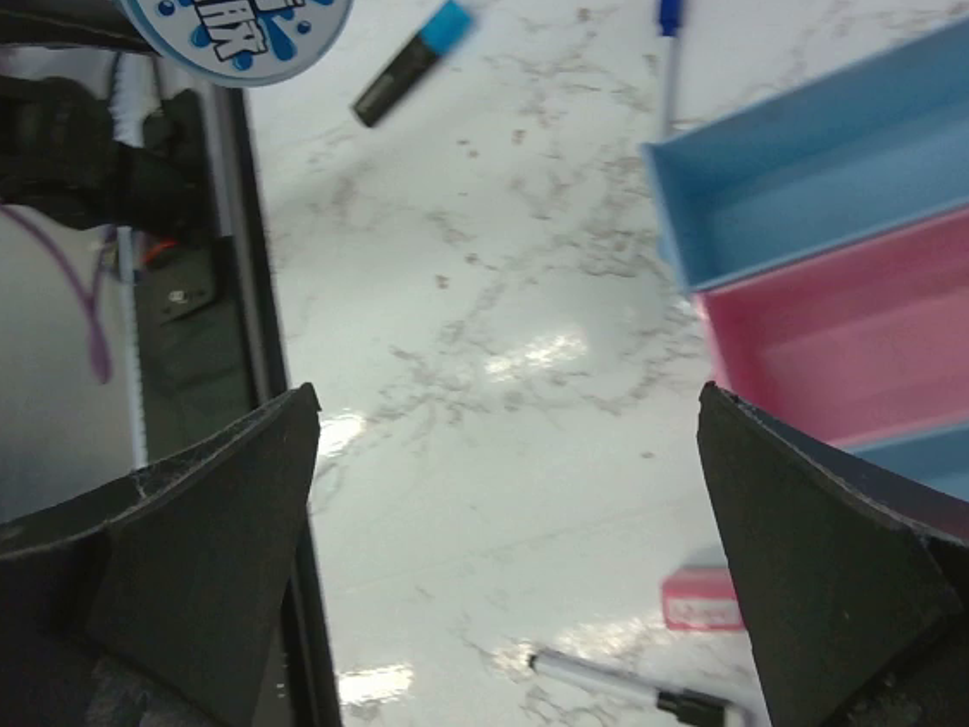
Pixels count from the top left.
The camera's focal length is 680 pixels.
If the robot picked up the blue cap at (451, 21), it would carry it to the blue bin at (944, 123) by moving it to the right in the frame.
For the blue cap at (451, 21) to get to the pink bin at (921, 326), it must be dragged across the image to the right.
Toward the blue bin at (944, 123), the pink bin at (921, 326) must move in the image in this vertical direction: up.
